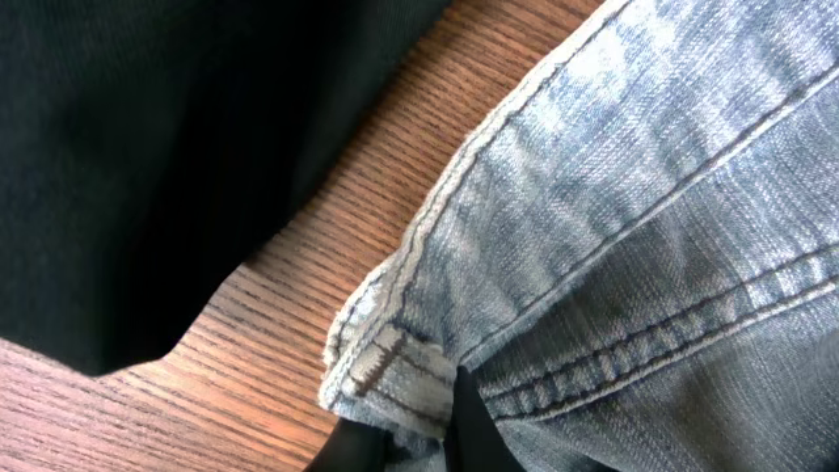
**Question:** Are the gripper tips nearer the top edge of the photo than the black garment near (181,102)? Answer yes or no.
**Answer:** no

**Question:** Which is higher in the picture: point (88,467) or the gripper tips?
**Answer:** the gripper tips

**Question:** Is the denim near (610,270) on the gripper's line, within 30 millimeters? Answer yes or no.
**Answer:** no

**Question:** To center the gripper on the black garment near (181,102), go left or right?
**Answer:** left

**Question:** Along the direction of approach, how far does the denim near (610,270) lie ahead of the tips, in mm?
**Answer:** 13

